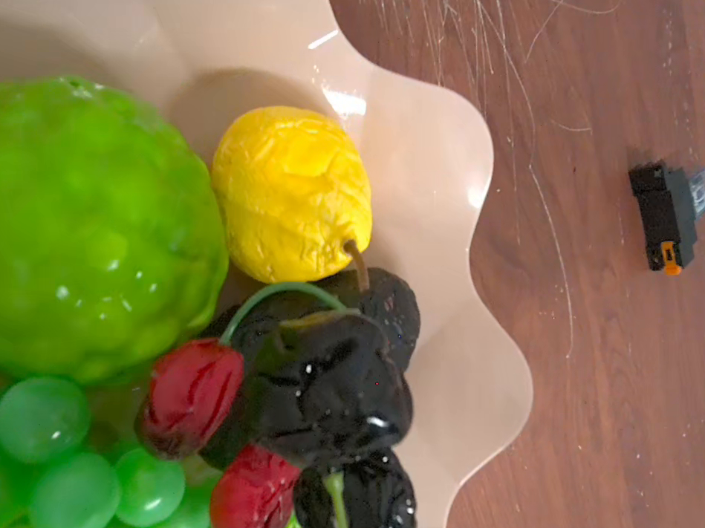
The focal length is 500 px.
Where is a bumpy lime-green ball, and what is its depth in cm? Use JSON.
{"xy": [50, 225], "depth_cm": 9.8}
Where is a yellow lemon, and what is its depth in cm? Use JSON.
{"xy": [288, 172], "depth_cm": 14.2}
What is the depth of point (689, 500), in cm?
42.1
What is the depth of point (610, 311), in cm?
35.0
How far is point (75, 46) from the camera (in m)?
0.14
